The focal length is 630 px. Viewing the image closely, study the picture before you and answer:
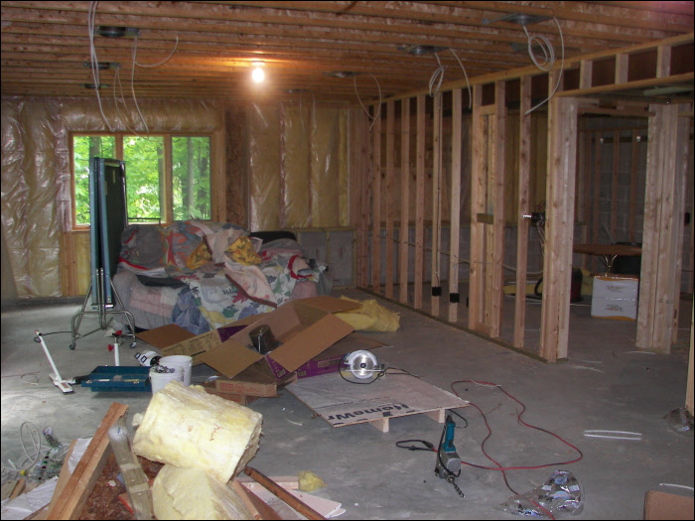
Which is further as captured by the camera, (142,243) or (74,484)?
(142,243)

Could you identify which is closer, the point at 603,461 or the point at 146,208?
the point at 603,461

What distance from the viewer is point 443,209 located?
9617 millimetres

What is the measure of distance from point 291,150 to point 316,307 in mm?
3829

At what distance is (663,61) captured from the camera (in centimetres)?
434

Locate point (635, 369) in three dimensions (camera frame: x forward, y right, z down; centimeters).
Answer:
(517, 237, 90)

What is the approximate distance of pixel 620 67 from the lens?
461cm

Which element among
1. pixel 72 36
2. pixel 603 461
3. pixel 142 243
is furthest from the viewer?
pixel 142 243

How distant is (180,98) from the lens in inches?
315

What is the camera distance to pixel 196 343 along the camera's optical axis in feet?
17.0

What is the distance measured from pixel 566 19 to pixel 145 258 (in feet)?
15.4

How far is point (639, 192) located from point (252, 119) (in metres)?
5.53

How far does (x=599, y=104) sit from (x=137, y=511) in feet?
14.8

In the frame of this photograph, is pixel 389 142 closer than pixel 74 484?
No

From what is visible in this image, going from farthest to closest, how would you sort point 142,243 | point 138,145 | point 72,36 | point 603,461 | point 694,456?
1. point 138,145
2. point 142,243
3. point 72,36
4. point 603,461
5. point 694,456

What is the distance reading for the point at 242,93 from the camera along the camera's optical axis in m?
7.58

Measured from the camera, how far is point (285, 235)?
8.20 metres

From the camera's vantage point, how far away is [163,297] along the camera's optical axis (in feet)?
20.1

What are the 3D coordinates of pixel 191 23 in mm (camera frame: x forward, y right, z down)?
(4016, -999, -1516)

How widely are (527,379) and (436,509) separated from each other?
2.16m

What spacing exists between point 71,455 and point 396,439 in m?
1.83

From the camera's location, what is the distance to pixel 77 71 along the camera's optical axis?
19.6 ft

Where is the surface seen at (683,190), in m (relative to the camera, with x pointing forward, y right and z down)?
(5.55, 2.97, -0.62)
